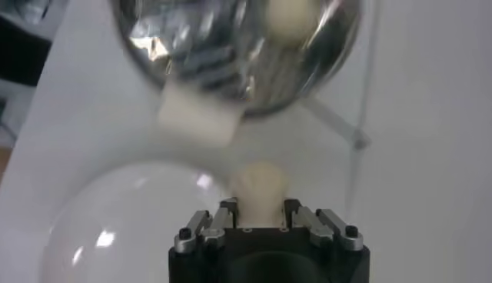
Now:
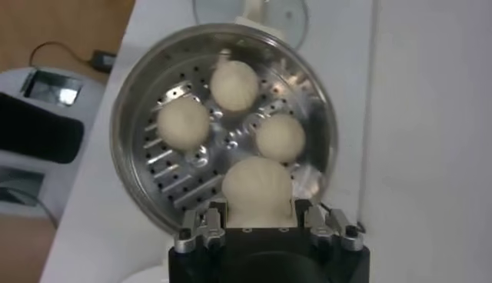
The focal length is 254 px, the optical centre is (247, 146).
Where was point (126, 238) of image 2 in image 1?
[108, 137]
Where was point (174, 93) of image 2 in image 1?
out of view
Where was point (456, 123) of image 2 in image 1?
[459, 57]
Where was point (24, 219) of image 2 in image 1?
out of view
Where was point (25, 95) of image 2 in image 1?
out of view
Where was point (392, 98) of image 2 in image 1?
[400, 22]
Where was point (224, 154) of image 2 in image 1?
[230, 28]
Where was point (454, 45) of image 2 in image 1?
out of view
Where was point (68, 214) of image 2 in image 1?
[36, 104]
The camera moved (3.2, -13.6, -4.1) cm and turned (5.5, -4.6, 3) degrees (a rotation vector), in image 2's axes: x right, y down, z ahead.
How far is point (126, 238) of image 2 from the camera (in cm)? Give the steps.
Match in image 1: (108, 137)
Lens distortion: small
Without the rotation = (108, 137) rotated by (-5.5, 4.6, -3) degrees = (133, 168)
Disparity in y = 168 − 238 = -70 px
Pixels from centre = 168 − 146 = 22 px
Depth = (focal length × move down − pixels from centre × move ahead) / disparity = (254 × (-13.6) − 22 × (-4.1)) / (-70) = (-3454.4 − (-90.2)) / (-70) = -3364.2 / (-70) = 48.1 cm
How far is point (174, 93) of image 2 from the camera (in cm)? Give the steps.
Match in image 1: out of view, so can't triangulate
Estimated depth ≈ 39.6 cm
